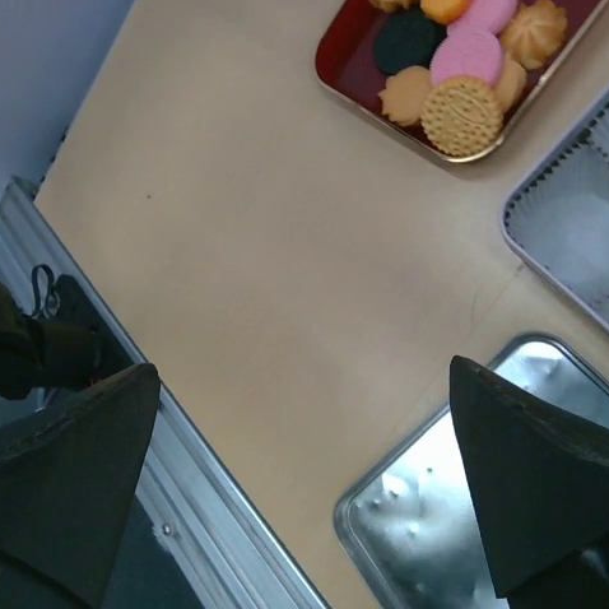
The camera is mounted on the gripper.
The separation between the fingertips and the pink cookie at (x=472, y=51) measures twenty-four centimetres.
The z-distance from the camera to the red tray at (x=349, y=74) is thirty-seven centimetres.
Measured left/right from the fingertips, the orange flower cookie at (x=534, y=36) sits thirteen centimetres right.
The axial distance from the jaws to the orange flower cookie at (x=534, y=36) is twenty-three centimetres.
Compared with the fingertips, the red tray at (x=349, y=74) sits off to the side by three centimetres right.
